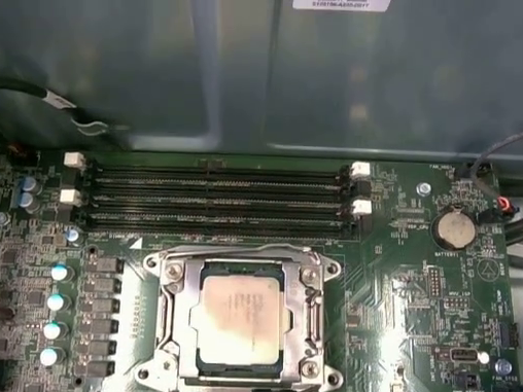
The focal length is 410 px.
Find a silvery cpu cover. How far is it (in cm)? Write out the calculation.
Position in the image: (303, 310)
Edge pixels: (232, 387), (234, 247)
Span in pixels = sqrt((234 - 232)^2 + (387 - 247)^2) = 140 px
Real span: about 6.9 cm
Depth = focal length * real span / span in pixels = 410 * 6.9 / 140 = 20.2 cm
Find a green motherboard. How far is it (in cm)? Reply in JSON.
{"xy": [405, 310], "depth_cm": 21.1}
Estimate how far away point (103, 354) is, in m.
0.197
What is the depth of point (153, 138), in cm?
22.0
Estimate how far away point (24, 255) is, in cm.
21.2
